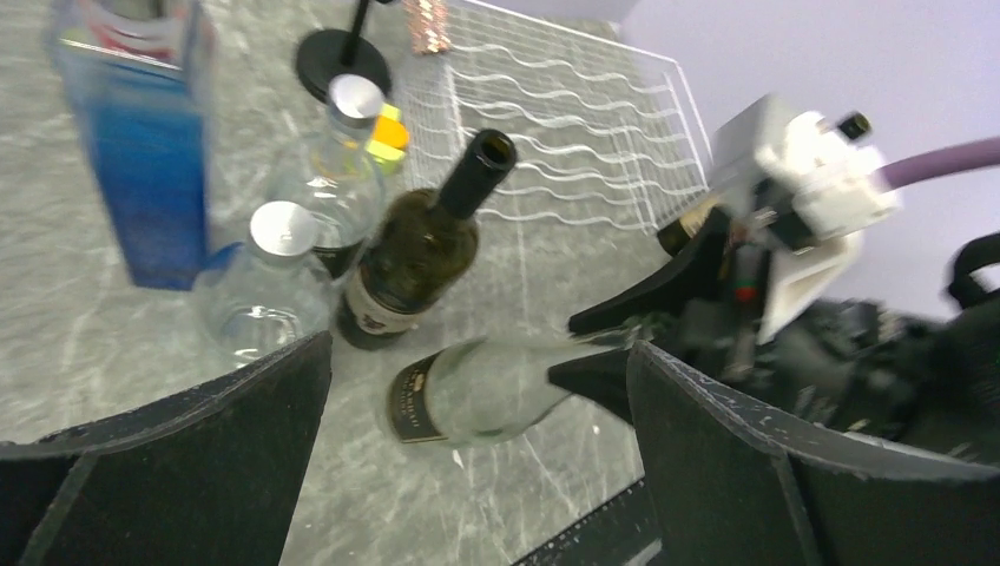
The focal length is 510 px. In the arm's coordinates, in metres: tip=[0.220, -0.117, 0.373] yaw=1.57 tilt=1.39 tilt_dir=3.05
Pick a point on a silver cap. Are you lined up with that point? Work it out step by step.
Silver cap: at (282, 223)
Spot straight below the gripper: (300, 476)
Offset right in the picture ≈ -0.060 m
Offset up in the picture ≈ 0.098 m
Picture right, in the arm's axes = (cos(yaw), sin(yaw)) = (cos(1.57), sin(1.57)) = (0.001, 1.000)
Picture up, in the arm's axes = (-sin(yaw), cos(yaw)) = (-1.000, 0.001)
Move = offset right · picture right + offset up · picture up = -0.060 · (0.001, 1.000) + 0.098 · (-1.000, 0.001) = (-0.098, -0.060) m
Goal = tip + move = (0.220, -0.117) + (-0.098, -0.060) = (0.122, -0.177) m
Length of the move = √((-0.098)² + (-0.060)²) = 0.115 m
Lined up (within 0.02 m)? 0.115 ≥ 0.02, so no
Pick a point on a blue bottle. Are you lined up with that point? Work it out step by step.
Blue bottle: at (130, 46)
Spot straight below the gripper: (300, 476)
Offset right in the picture ≈ -0.138 m
Offset up in the picture ≈ 0.142 m
Picture right, in the arm's axes = (cos(yaw), sin(yaw)) = (cos(1.57), sin(1.57)) = (0.001, 1.000)
Picture up, in the arm's axes = (-sin(yaw), cos(yaw)) = (-1.000, 0.001)
Move = offset right · picture right + offset up · picture up = -0.138 · (0.001, 1.000) + 0.142 · (-1.000, 0.001) = (-0.142, -0.138) m
Goal = tip + move = (0.220, -0.117) + (-0.142, -0.138) = (0.078, -0.255) m
Length of the move = √((-0.142)² + (-0.138)²) = 0.198 m
Lined up (within 0.02 m)? 0.198 ≥ 0.02, so no
